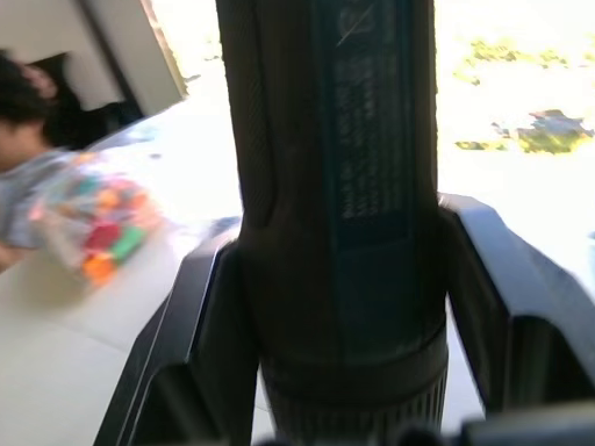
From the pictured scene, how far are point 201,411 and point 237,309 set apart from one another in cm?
1.8

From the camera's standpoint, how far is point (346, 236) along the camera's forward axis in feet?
0.225

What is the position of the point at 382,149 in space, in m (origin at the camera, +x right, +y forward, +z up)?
(0.012, 0.065, 0.011)

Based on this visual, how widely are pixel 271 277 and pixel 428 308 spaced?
0.027 meters

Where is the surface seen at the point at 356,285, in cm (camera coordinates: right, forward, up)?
(0.9, 7.2, -1.0)

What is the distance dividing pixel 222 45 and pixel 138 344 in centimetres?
4.5

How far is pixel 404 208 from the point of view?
0.226 ft

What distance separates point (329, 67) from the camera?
0.060 meters

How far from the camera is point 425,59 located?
63 mm

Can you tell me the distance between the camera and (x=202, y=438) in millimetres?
66

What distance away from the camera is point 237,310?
77 mm

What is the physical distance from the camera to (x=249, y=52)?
6.3 cm

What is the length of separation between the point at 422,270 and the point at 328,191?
0.021 m

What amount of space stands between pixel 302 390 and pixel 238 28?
6.1 centimetres

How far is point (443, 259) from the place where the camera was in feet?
0.253

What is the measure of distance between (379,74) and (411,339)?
0.044 m

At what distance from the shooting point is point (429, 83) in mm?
65

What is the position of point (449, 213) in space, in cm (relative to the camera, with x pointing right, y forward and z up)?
(2.5, 7.5, 0.2)
